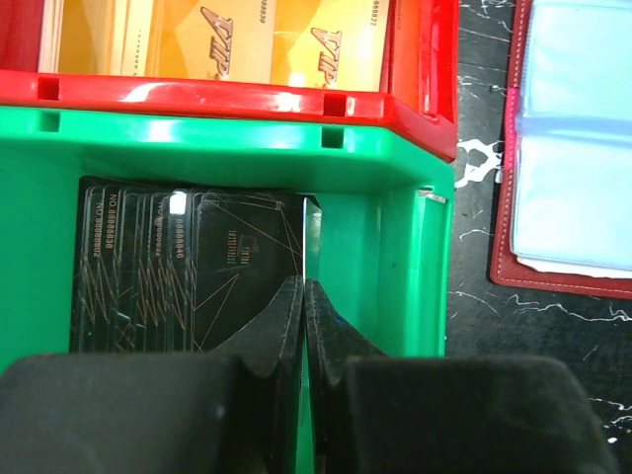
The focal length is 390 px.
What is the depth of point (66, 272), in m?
0.17
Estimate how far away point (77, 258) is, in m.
0.18
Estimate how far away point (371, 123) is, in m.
0.12
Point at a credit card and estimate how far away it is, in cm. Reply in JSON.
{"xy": [328, 39], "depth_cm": 19.2}
